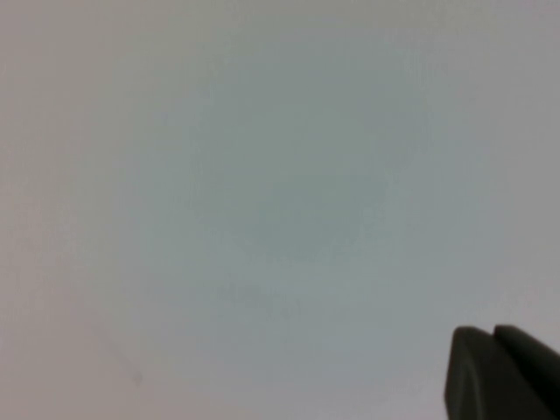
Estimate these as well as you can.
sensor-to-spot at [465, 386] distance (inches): 4
